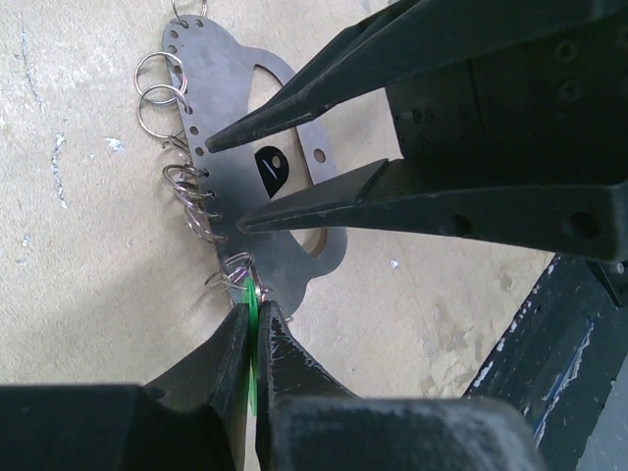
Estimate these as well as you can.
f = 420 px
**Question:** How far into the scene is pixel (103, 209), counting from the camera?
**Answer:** ~16.8 centimetres

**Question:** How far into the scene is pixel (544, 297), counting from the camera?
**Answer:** ~33.1 centimetres

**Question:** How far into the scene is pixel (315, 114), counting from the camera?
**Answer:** ~13.4 centimetres

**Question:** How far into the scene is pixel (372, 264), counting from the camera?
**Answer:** ~24.4 centimetres

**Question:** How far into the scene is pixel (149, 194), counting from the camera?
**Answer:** ~17.9 centimetres

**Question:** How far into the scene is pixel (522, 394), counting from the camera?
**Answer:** ~29.6 centimetres

